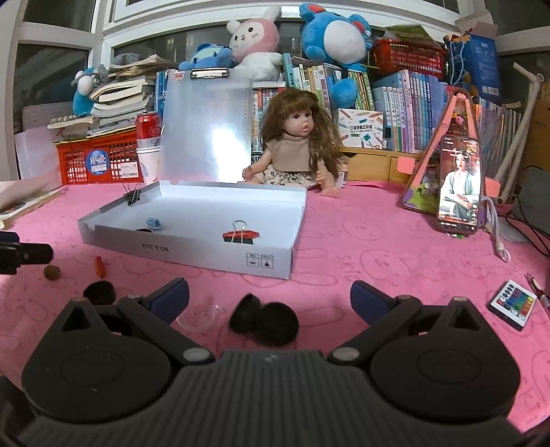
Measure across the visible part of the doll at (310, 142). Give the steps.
Physical size: about 17.7 cm
Edges: (261, 134), (340, 147)
Size in pixels = sqrt((340 - 261)^2 + (147 - 134)^2) = 80 px
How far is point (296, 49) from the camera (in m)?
0.66
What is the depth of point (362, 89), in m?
0.59
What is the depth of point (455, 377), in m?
0.04
